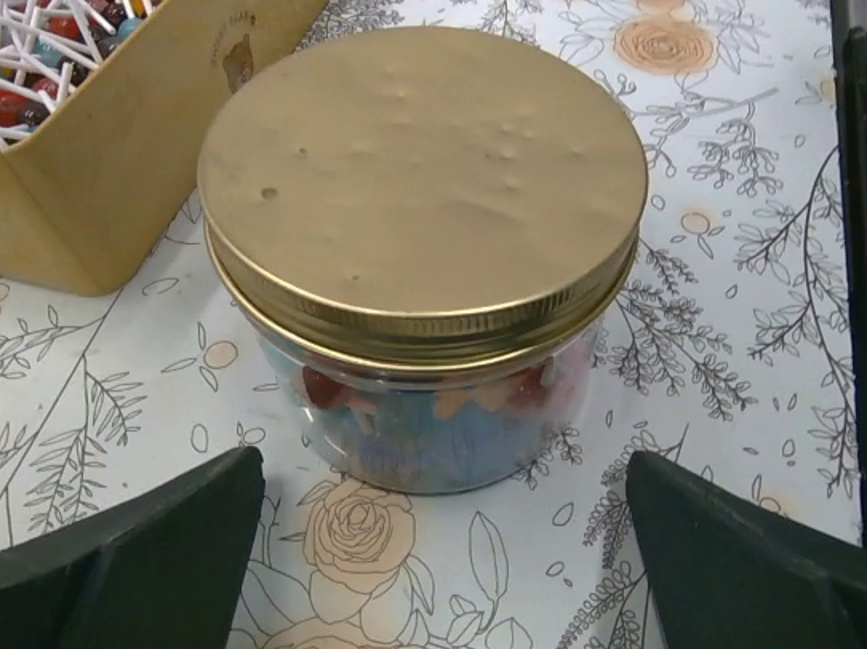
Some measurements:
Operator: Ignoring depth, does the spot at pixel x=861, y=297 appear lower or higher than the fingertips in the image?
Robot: higher
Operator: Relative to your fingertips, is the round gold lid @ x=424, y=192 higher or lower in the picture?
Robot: higher
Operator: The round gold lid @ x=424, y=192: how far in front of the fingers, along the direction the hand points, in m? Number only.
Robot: 0.012
